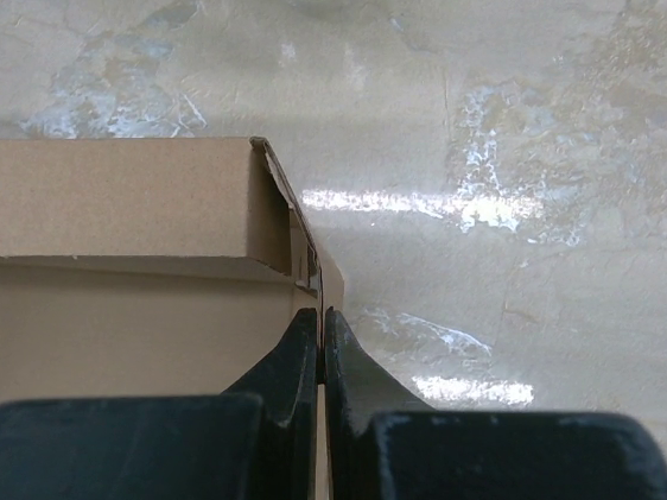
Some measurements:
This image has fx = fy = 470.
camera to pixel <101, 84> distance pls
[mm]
248 millimeters.
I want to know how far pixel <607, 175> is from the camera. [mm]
241 millimeters.
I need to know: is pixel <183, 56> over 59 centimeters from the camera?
No.
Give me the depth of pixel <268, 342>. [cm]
24.2 centimeters.
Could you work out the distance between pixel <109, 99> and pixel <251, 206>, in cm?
18.0 centimeters.
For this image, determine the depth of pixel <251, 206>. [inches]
4.5 inches.
